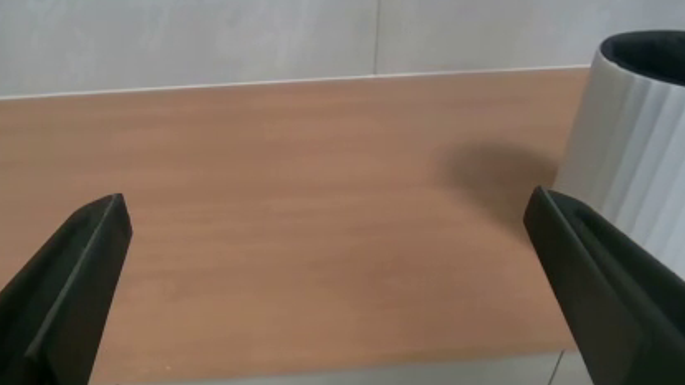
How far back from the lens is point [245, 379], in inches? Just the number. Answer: 15.8
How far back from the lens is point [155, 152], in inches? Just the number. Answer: 26.9
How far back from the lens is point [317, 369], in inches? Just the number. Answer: 16.2
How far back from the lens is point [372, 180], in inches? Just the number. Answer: 25.0
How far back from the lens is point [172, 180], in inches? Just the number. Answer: 24.7
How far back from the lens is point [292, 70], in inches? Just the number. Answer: 34.5
